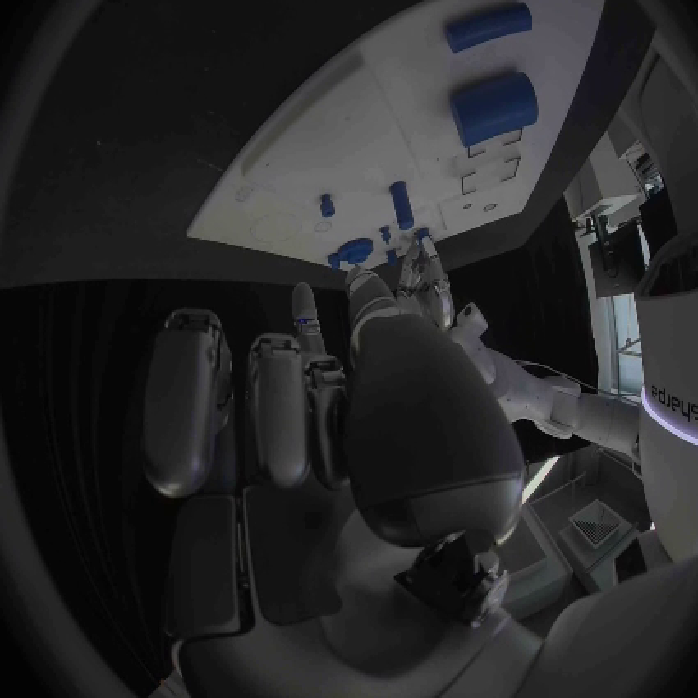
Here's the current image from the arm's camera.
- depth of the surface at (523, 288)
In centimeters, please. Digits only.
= 108.5
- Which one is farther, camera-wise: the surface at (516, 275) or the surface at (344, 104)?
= surface at (516, 275)
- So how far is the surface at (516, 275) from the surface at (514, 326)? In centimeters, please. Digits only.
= 24.8
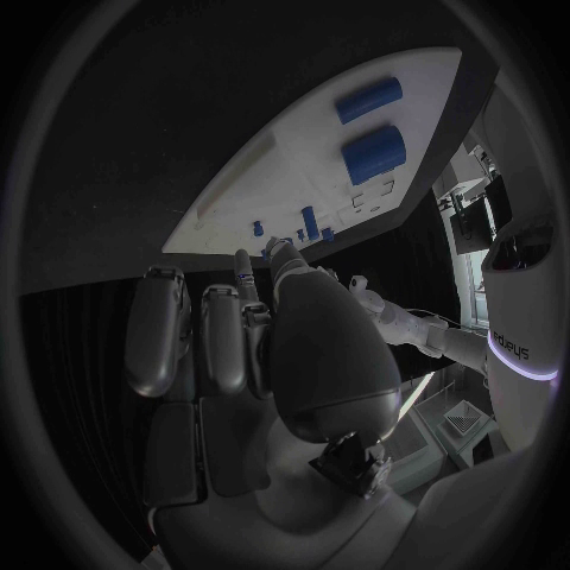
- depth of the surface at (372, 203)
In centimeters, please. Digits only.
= 27.8
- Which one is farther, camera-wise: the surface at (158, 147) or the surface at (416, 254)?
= surface at (416, 254)
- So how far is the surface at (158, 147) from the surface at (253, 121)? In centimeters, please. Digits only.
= 7.7
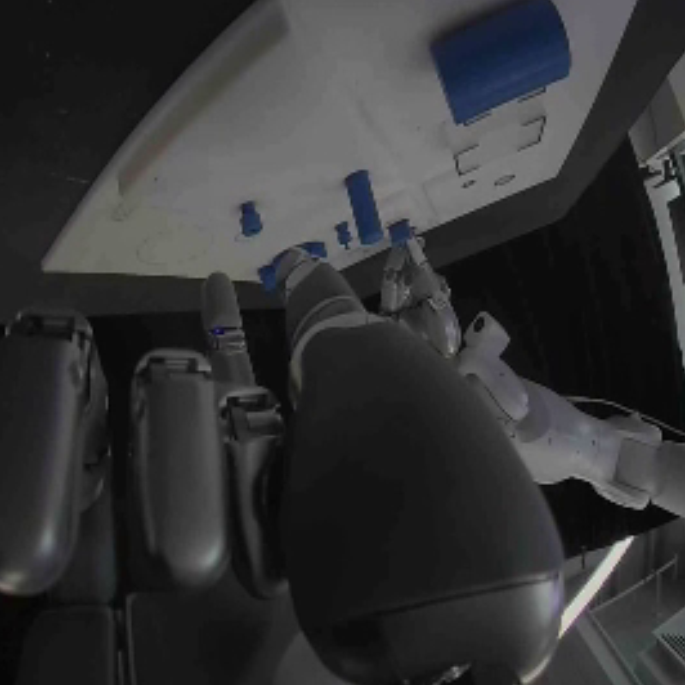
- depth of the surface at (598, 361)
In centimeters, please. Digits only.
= 127.6
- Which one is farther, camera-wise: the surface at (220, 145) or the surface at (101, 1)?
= surface at (220, 145)
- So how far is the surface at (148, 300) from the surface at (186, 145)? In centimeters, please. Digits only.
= 27.3
